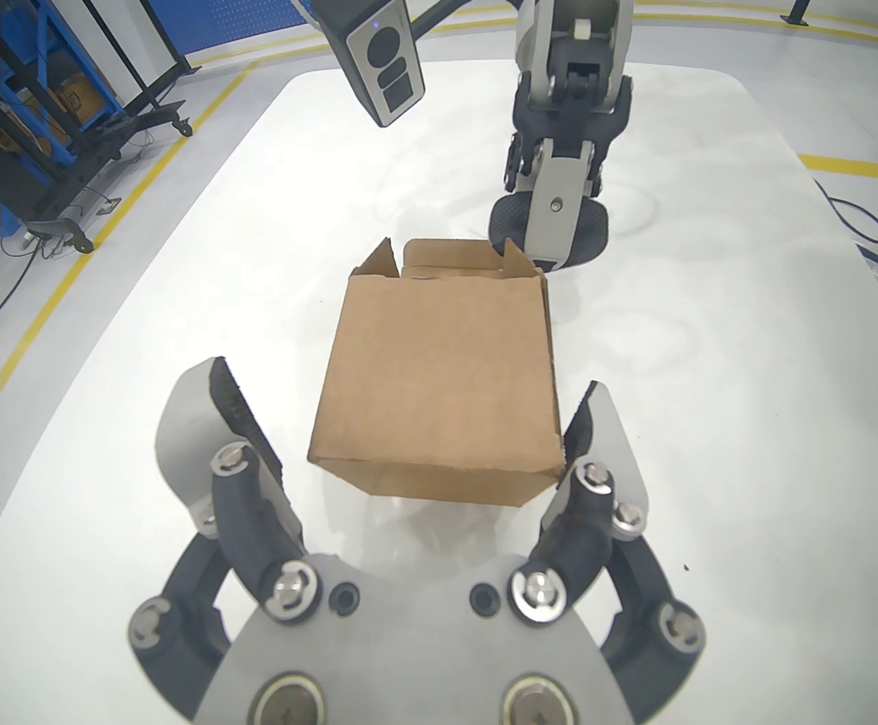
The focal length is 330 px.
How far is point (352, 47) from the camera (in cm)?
14.0
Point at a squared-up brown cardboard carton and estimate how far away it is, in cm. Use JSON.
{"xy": [440, 401], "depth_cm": 10.4}
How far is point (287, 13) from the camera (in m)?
2.149
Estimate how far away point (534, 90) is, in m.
0.133
